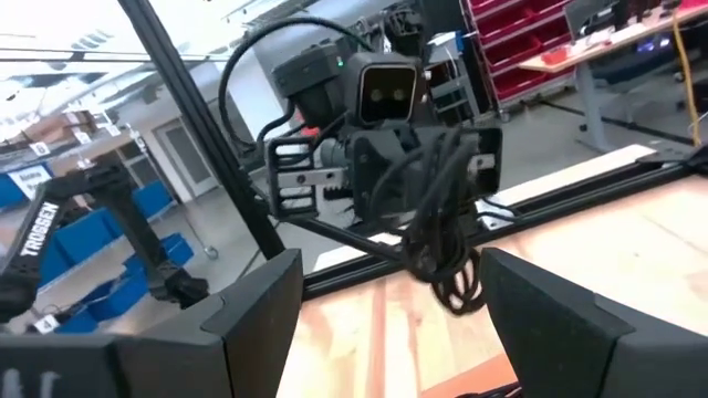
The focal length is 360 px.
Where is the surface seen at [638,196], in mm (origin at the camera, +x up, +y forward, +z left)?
(5, 553, -444)

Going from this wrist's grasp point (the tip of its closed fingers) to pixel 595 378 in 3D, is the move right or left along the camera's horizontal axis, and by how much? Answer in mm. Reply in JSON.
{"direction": "right", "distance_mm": 31}

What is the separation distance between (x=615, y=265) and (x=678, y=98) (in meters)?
2.886

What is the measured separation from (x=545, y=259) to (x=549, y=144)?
249.9 cm

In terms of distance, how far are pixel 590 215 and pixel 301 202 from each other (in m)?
0.512

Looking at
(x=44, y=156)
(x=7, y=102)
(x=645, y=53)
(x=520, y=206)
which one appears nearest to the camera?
(x=520, y=206)

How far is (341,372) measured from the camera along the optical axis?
48.6cm

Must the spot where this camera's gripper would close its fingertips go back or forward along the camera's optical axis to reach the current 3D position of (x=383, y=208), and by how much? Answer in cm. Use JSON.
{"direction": "forward", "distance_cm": 13.1}

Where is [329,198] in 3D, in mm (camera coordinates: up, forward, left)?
(1, 270, 20)

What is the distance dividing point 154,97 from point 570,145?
4.233m

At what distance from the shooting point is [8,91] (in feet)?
10.643

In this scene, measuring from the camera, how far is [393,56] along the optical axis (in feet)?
0.917

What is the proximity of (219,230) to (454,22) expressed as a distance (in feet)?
11.104

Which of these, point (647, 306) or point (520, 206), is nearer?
point (647, 306)

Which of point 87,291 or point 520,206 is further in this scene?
point 87,291

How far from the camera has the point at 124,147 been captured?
3512 millimetres

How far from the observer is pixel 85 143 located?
3.148 metres

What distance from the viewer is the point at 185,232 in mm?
3989

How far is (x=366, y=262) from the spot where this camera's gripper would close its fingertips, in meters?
0.588

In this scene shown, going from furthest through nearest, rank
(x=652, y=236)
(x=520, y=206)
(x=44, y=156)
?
(x=44, y=156) > (x=520, y=206) > (x=652, y=236)

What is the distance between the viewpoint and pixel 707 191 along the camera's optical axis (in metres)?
0.502

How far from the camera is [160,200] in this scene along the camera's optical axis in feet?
11.264

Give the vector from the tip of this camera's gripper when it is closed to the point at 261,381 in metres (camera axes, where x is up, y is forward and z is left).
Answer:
(-0.019, -0.036, 0.030)

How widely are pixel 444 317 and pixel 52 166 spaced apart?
11.473 ft

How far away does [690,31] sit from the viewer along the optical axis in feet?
9.034

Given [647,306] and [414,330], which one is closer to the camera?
[647,306]

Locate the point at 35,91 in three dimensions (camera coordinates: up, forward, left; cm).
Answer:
(104.3, 339.8, 306.9)
